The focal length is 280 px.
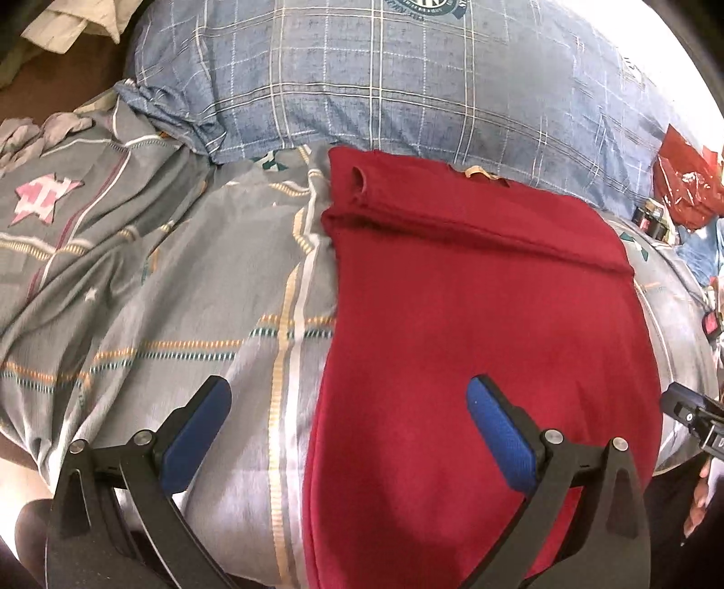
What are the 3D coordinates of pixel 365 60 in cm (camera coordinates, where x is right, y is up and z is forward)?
(1.9, 32.7, 28.4)

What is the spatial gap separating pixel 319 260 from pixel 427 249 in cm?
8.6

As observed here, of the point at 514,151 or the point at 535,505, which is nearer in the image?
the point at 535,505

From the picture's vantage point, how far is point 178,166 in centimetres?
28.2

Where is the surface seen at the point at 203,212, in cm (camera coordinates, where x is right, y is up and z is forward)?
(-14.1, 8.1, 23.2)

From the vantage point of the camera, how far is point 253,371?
156mm

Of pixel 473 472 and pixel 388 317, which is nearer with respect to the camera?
pixel 473 472

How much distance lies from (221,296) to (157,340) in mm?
64

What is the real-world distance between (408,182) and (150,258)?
0.26 metres

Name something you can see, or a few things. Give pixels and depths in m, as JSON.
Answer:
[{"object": "red garment", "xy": [475, 326], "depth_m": 0.175}, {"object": "blue checked pillow", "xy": [407, 86], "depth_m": 0.301}, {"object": "grey patterned sheet", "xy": [150, 290], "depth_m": 0.175}]

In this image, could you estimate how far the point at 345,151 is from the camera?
30.1 cm

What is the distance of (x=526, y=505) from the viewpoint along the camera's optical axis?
1.67 inches

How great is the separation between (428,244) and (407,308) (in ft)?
0.23

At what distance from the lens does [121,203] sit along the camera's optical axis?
0.21 metres

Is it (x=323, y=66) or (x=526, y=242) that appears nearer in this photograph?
(x=526, y=242)

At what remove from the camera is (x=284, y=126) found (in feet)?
1.10

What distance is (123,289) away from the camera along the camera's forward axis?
0.20 metres

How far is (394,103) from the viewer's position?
314 mm
